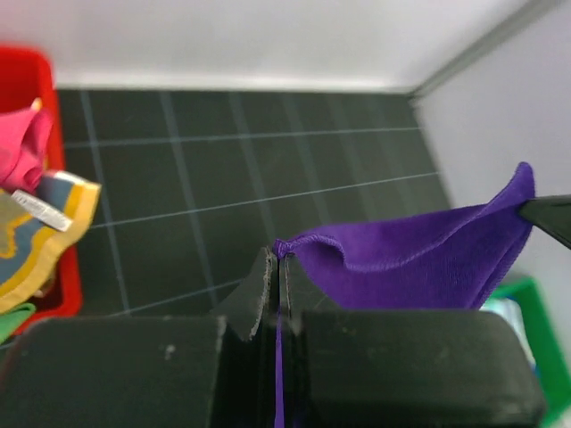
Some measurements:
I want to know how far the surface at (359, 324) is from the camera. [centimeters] about 3.4 cm
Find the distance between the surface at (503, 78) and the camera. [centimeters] about 69.0 cm
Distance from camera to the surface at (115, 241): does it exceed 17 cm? yes
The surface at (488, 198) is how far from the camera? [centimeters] about 75.9 cm
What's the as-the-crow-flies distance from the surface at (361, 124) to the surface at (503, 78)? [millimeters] about 299 mm
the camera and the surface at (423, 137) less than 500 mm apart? no
